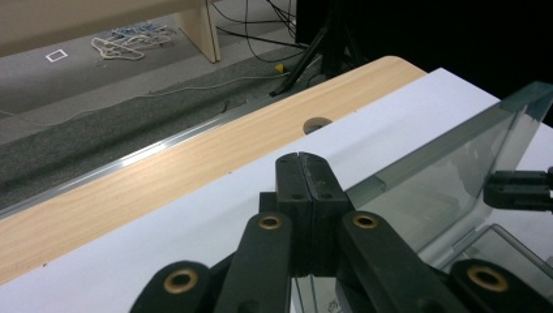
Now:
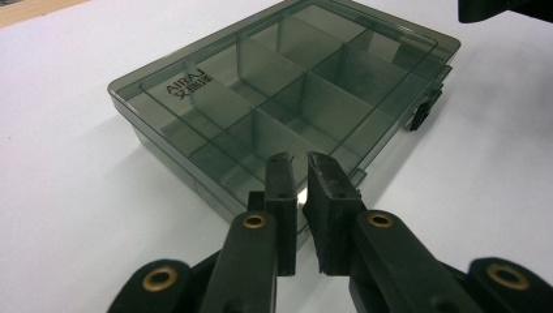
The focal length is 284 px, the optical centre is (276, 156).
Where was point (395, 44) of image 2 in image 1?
out of view
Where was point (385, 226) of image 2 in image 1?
on the gripper
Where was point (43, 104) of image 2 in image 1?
hidden
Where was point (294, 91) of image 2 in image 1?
out of view
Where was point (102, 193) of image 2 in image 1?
out of view
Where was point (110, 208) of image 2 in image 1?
out of view
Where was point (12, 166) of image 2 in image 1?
out of view
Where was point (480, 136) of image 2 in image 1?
out of view
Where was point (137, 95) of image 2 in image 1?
out of view
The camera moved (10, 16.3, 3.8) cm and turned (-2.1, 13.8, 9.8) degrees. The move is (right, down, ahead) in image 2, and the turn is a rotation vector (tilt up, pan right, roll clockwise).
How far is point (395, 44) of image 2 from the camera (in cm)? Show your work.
In image 1: out of view, so can't triangulate
Depth: about 23.0 cm
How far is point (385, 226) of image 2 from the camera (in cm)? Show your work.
In image 1: it moves with the camera, so can't triangulate
Depth: about 6.4 cm
